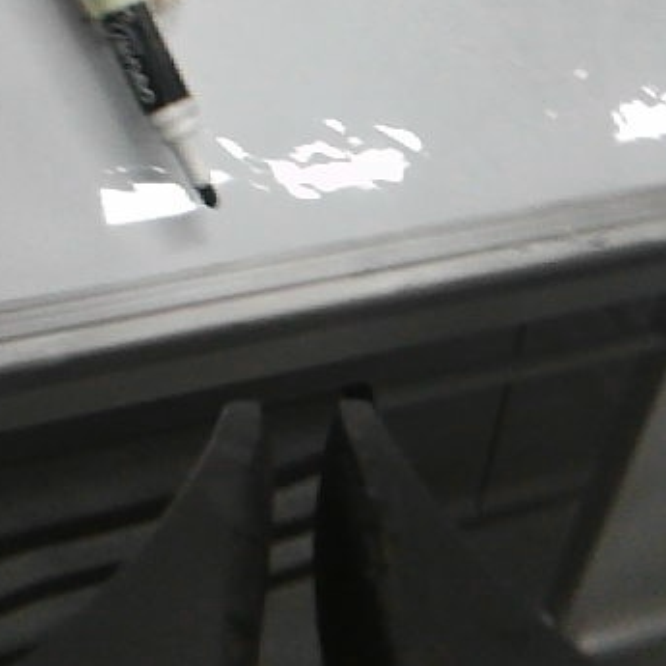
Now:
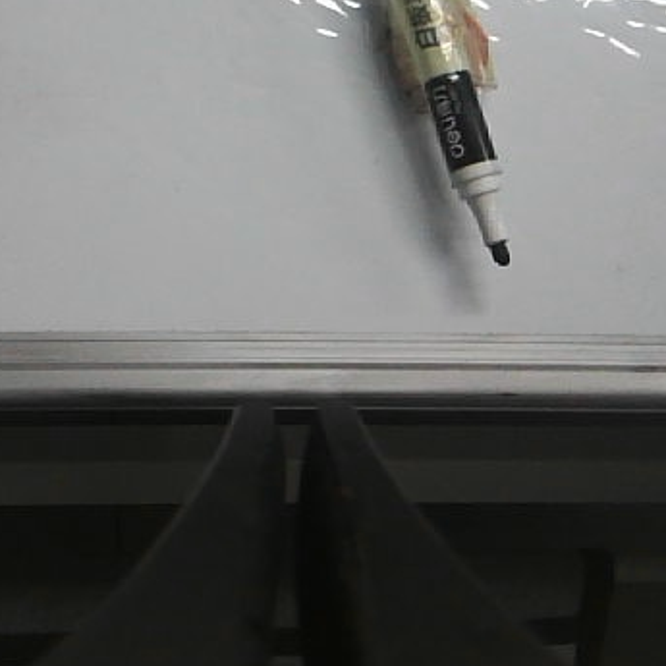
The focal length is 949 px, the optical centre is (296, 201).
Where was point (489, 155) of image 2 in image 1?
[182, 93]
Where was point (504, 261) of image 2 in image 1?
[214, 203]
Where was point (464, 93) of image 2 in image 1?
[143, 29]
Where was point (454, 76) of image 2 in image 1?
[128, 11]
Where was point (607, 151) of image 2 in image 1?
[309, 51]
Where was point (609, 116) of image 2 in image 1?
[308, 11]
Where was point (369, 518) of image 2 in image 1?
on the gripper
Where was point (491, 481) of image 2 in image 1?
[235, 389]
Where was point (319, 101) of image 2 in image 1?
out of view
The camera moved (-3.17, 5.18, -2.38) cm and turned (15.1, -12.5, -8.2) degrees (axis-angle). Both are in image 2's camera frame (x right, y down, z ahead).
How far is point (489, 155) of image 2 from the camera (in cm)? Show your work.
In image 1: (182, 93)
Lens distortion: small
With the camera's turn undone = (182, 93) rotated by (-15.1, 12.5, 8.2) degrees = (389, 345)
Parallax in y = 345 − 155 = 190 px
Pixels from centre = 345 − 201 = 144 px
Depth = (focal length × move down − pixels from centre × move ahead) / parallax = (949 × 5.18 − 144 × (-2.38)) / 190 = (4915.82 − (-342.72)) / 190 = 5258.54 / 190 = 27.7 cm
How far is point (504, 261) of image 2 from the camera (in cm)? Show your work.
In image 1: (214, 203)
Lens distortion: small
With the camera's turn undone = (214, 203) rotated by (-15.1, 12.5, 8.2) degrees = (405, 463)
Parallax in y = 463 − 261 = 202 px
Pixels from centre = 463 − 201 = 262 px
Depth = (focal length × move down − pixels from centre × move ahead) / parallax = (949 × 5.18 − 262 × (-2.38)) / 202 = (4915.82 − (-623.56)) / 202 = 5539.38 / 202 = 27.4 cm
